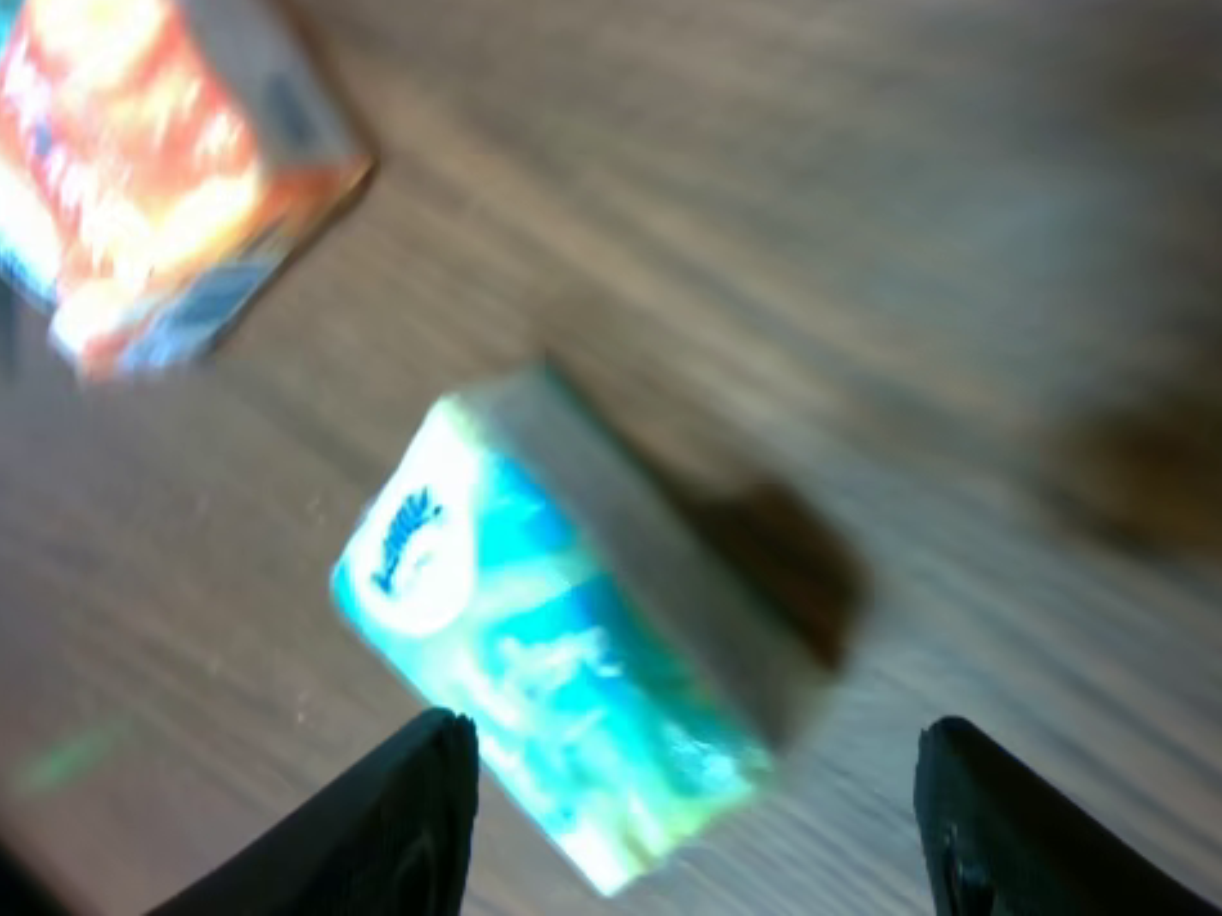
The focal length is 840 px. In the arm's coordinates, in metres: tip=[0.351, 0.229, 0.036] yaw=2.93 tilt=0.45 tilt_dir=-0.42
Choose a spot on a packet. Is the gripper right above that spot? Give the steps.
Packet: pixel (163, 155)
Going straight down, the gripper lands at: (821, 586)
Gap right in the image ≈ -0.104 m
Gap up in the image ≈ 0.065 m
Image right, in the arm's axes = (cos(yaw), sin(yaw)) = (cos(2.93), sin(2.93)) = (-0.978, 0.210)
Image up, in the arm's axes = (-sin(yaw), cos(yaw)) = (-0.210, -0.978)
Move = gap right × image right + gap up × image up = -0.104 × (-0.978, 0.210) + 0.065 × (-0.210, -0.978) = (0.088, -0.085) m
New position = tip + move = (0.351, 0.229) + (0.088, -0.085) = (0.439, 0.144) m
Length of the move = √(0.088² + (-0.085)²) = 0.122 m
Lined up (within 0.02 m)? 0.122 ≥ 0.02, so no
